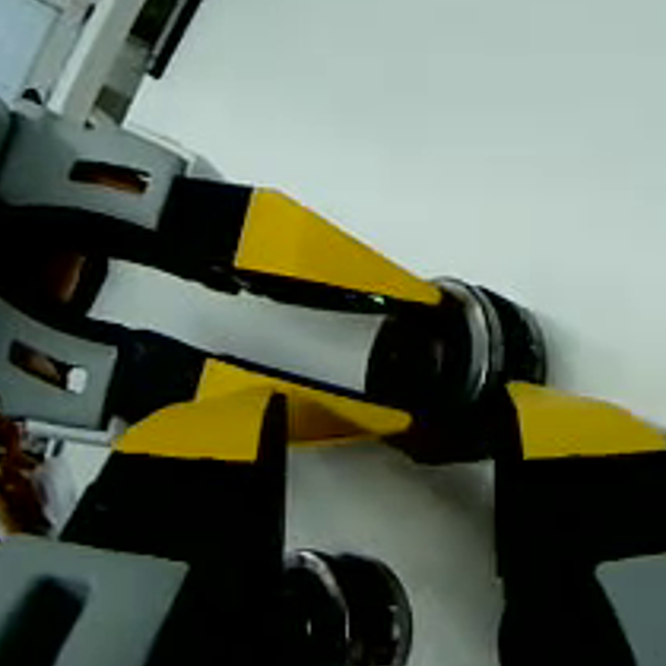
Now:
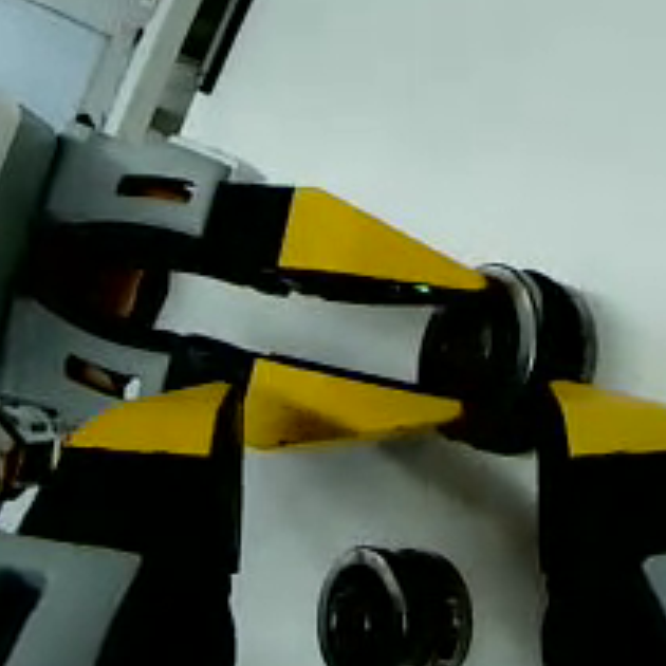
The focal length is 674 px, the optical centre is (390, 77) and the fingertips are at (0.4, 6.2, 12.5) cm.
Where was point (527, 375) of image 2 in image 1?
[478, 388]
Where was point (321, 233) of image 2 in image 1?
[279, 235]
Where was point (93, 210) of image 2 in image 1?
[44, 194]
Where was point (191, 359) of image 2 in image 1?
[138, 354]
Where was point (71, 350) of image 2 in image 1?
[16, 336]
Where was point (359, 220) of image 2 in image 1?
[317, 225]
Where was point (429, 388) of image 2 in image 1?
[377, 397]
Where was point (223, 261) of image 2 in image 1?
[173, 255]
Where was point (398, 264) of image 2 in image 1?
[353, 273]
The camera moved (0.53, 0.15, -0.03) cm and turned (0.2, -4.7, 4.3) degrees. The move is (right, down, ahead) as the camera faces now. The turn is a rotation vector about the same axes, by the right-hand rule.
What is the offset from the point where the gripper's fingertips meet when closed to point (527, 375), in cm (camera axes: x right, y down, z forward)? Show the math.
In image 1: (478, 388)
Lens distortion: too large to triangulate
Estimated depth ≈ 12.2 cm
Right of the camera ≈ 2.7 cm
Down from the camera ≈ 5.9 cm
Offset = (right, down, depth) - fingertips = (2.7, 5.9, 12.2) - (0.4, 6.2, 12.5) = (2.3, -0.3, -0.3) cm
Between the fingers? maybe
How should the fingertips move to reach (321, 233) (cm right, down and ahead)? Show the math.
In image 1: (279, 235)
Lens distortion: small
Corrected for the turn = (279, 235) rotated by (-0.2, 4.7, -4.3) degrees = (347, 242)
Disparity in x = 347 - 321 = 26 px
Pixels from centre = 347 - 390 = -43 px
Depth = (focal length × move right - pixels from centre × move ahead) / disparity = (674 × 0.53 - (-43) × (-0.03)) / 26 = (357.22 - 1.29) / 26 = 355.93 / 26 = 13.7 cm
Right of the camera = (x - centre x) × depth / focal length = (321 - 390) × 13.7 / 674 = -1.4 cm
Down from the camera = (y - centre y) × depth / focal length = (233 - 77) × 13.7 / 674 = 3.2 cm
Offset = (right, down, depth) - fingertips = (-1.4, 3.2, 13.7) - (0.4, 6.2, 12.5) = (-1.8, -3.0, 1.2) cm
Between the fingers? no
